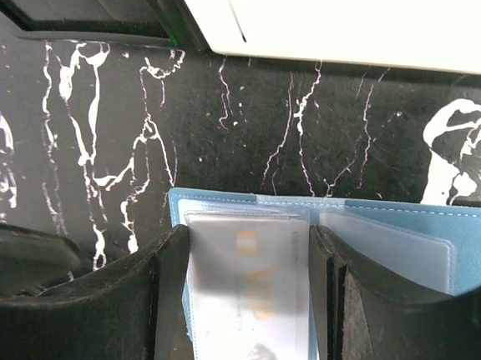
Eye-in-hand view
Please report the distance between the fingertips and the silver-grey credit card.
0.027 m

